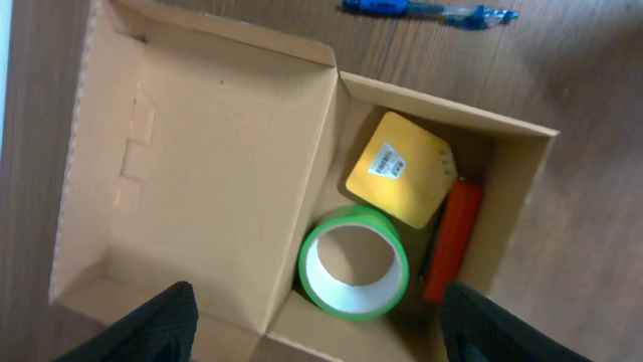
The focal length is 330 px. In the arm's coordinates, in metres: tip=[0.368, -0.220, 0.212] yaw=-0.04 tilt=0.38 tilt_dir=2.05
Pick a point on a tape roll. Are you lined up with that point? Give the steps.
Tape roll: pixel (354, 302)
Going straight down, the gripper lands at: (364, 192)
Error right in the image ≈ -0.005 m
Error up in the image ≈ -0.096 m
Image right, in the arm's axes = (cos(yaw), sin(yaw)) = (cos(-0.04), sin(-0.04)) = (0.999, -0.040)
Image up, in the arm's axes = (-sin(yaw), cos(yaw)) = (0.040, 0.999)
Move = error right × image right + error up × image up = -0.005 × (0.999, -0.040) + (-0.096) × (0.040, 0.999) = (-0.009, -0.096) m
Goal = tip + move = (0.368, -0.220) + (-0.009, -0.096) = (0.359, -0.316) m
Length of the move = √((-0.009)² + (-0.096)²) = 0.096 m
Lined up (within 0.02 m)? 0.096 ≥ 0.02, so no
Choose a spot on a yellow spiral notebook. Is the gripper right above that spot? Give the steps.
Yellow spiral notebook: pixel (403, 176)
Going straight down, the gripper lands at: (364, 192)
Error right in the image ≈ 0.032 m
Error up in the image ≈ 0.015 m
Image right, in the arm's axes = (cos(yaw), sin(yaw)) = (cos(-0.04), sin(-0.04)) = (0.999, -0.040)
Image up, in the arm's axes = (-sin(yaw), cos(yaw)) = (0.040, 0.999)
Move = error right × image right + error up × image up = 0.032 × (0.999, -0.040) + 0.015 × (0.040, 0.999) = (0.033, 0.014) m
Goal = tip + move = (0.368, -0.220) + (0.033, 0.014) = (0.401, -0.206) m
Length of the move = √(0.033² + 0.014²) = 0.036 m
Lined up (within 0.02 m)? 0.036 ≥ 0.02, so no
